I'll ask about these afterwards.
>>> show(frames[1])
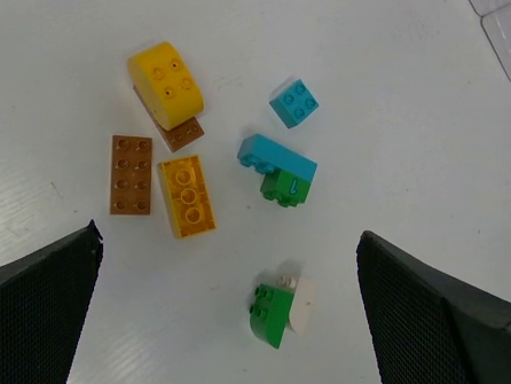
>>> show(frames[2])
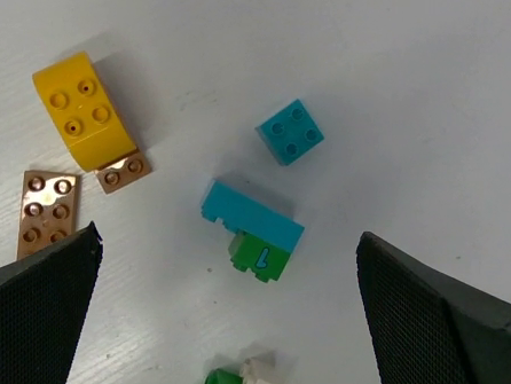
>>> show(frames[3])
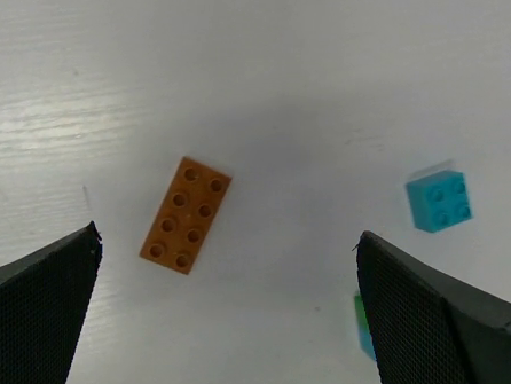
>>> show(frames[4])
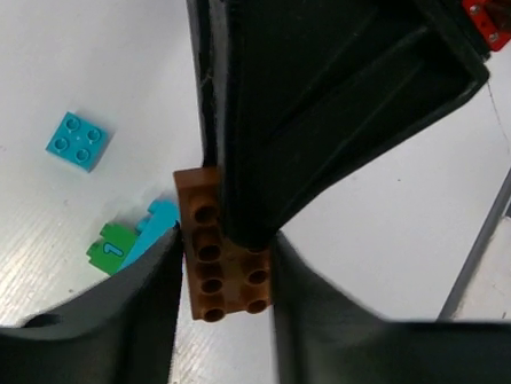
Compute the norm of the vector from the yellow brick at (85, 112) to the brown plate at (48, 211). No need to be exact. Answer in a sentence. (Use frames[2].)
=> The brown plate at (48, 211) lies at a distance from the yellow brick at (85, 112) of about 76 millimetres.
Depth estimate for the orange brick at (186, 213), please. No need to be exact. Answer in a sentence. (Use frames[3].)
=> From where the picture was taken, the orange brick at (186, 213) is about 262 millimetres away.
